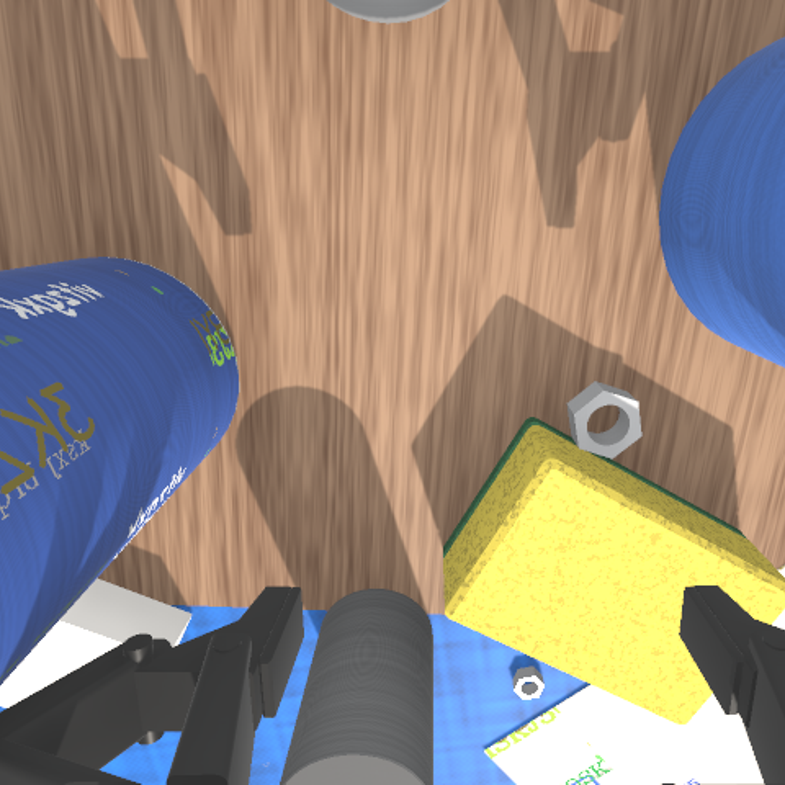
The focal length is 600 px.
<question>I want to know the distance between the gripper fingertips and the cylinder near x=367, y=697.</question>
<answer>2.2 in</answer>
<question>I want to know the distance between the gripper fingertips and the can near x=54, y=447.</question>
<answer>3.4 in</answer>
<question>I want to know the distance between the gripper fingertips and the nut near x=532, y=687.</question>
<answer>4.4 in</answer>
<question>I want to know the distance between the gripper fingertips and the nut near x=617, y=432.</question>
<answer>3.1 in</answer>
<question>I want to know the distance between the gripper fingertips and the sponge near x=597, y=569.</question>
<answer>1.9 in</answer>
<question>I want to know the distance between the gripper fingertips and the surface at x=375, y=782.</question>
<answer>2.3 in</answer>
